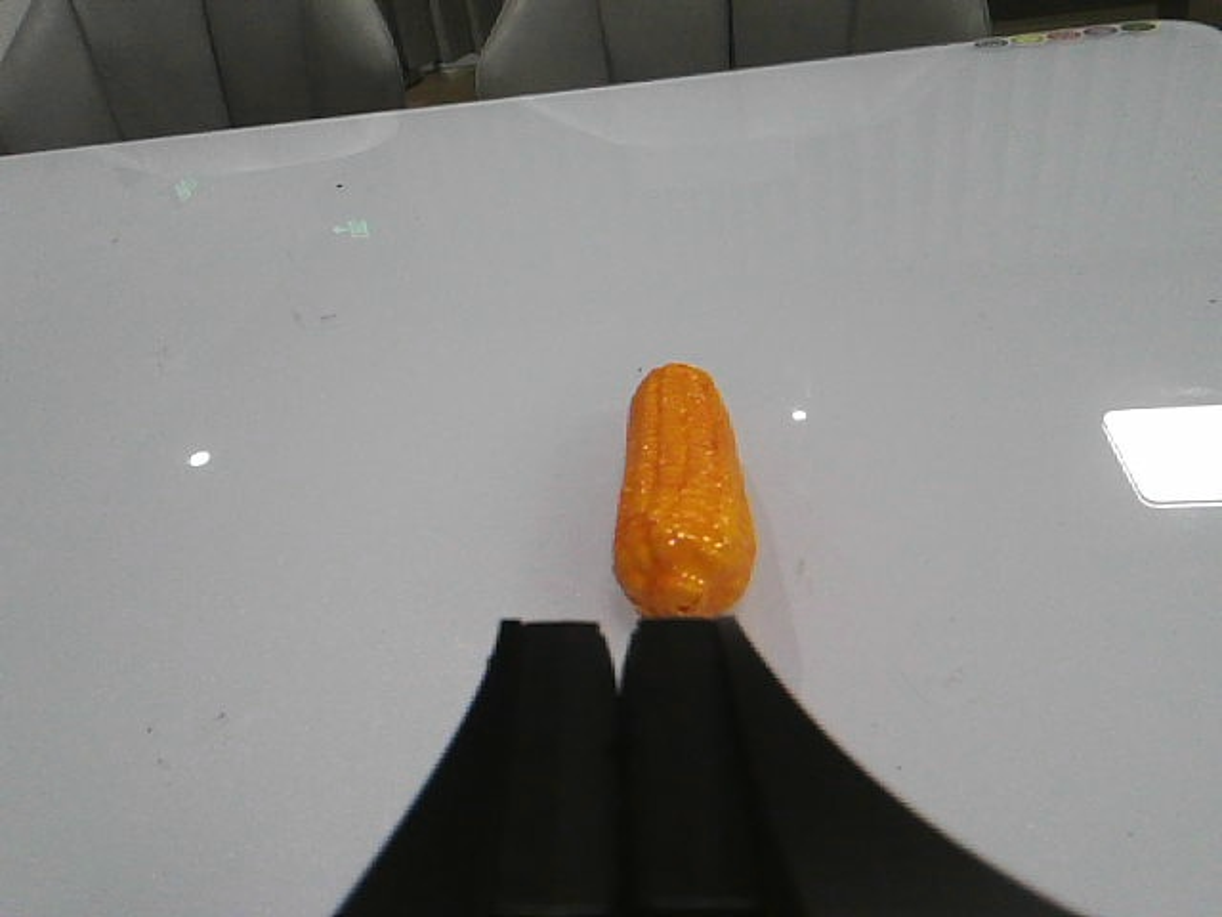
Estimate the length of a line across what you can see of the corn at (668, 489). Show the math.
True size ≈ 4.2 cm
Opposite edges: (621, 488), (747, 492)
Apparent size = √((747 - 621)² + (492 - 488)²) = 126 px
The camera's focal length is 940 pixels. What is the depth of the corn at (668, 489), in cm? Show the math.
Depth = focal length · true size / apparent size = 940 · 4.2 / 126 = 31.3 cm
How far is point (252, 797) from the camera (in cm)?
28.4
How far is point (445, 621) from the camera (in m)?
0.331
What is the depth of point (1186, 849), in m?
0.233
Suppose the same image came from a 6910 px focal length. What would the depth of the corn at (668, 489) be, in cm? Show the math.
Depth = focal length · true size / apparent size = 6910 · 4.2 / 126 = 230.3 cm
